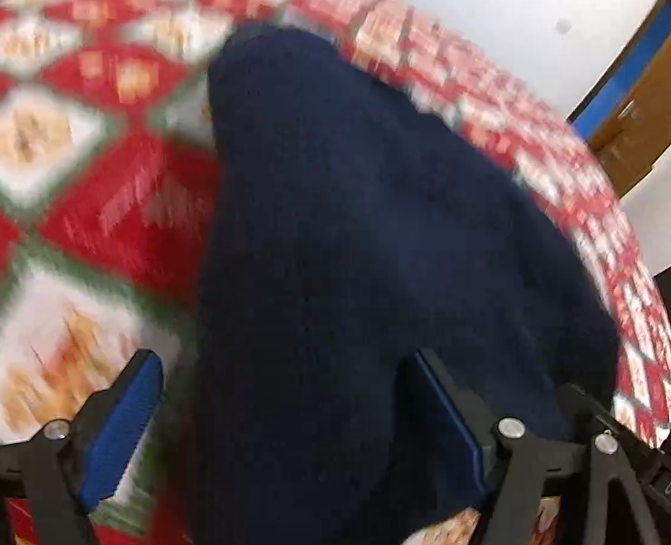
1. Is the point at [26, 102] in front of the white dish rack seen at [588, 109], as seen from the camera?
This photo doesn't show any white dish rack.
